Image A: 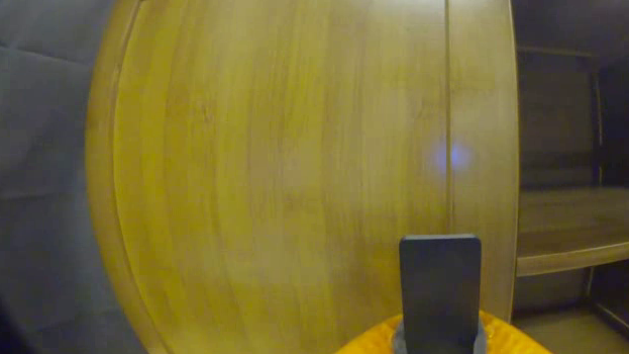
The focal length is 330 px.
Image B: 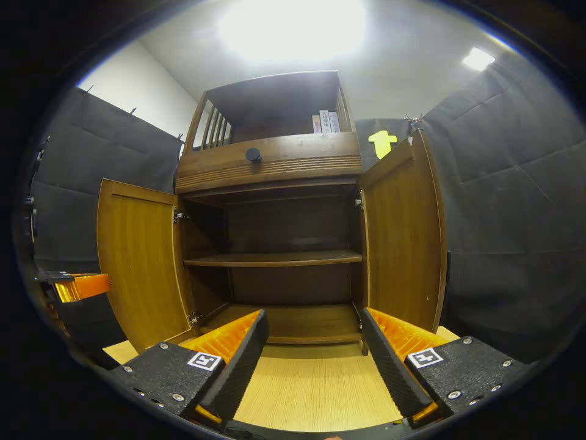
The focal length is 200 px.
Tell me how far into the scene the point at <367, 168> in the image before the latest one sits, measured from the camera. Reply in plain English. The scene depth at the point at <367, 168> in the image before the latest one is 0.151 metres.
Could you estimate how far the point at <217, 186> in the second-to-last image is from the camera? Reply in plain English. Seen from the camera, the point at <217, 186> in the second-to-last image lies at a depth of 0.177 metres.
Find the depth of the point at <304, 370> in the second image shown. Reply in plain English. From where the picture was taken, the point at <304, 370> in the second image shown is about 0.401 metres away.
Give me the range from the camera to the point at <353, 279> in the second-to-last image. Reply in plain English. In camera coordinates, the point at <353, 279> in the second-to-last image has a depth of 0.157 metres.
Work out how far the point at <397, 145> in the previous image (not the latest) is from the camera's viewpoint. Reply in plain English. The z-distance from the camera to the point at <397, 145> in the previous image (not the latest) is 0.145 metres.
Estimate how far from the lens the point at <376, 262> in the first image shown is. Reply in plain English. The z-distance from the camera to the point at <376, 262> in the first image shown is 0.152 metres.
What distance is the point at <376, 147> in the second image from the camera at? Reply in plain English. The distance between the lens and the point at <376, 147> in the second image is 1.108 metres.
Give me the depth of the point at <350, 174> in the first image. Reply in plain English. The scene depth at the point at <350, 174> in the first image is 0.154 metres.
